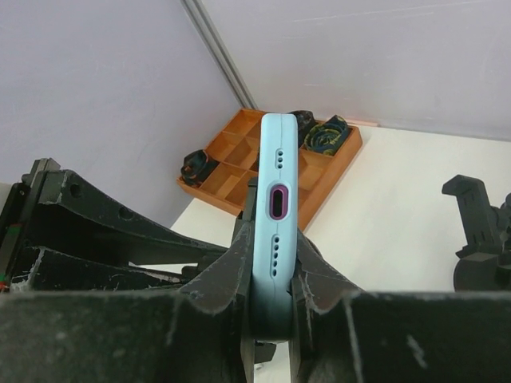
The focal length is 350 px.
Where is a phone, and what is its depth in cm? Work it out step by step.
Position in the image: (274, 261)
Edges: (269, 340), (283, 114)
Span in the image = sqrt((283 - 269)^2 + (340 - 114)^2) = 226 px
True span ≈ 6.9 cm
Distance = focal length * true span / span in the image = 350 * 6.9 / 226 = 10.7 cm
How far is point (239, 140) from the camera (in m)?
0.821
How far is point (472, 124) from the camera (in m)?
0.625
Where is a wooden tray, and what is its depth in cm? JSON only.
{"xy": [231, 148], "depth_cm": 84.2}
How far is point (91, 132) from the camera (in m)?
0.663
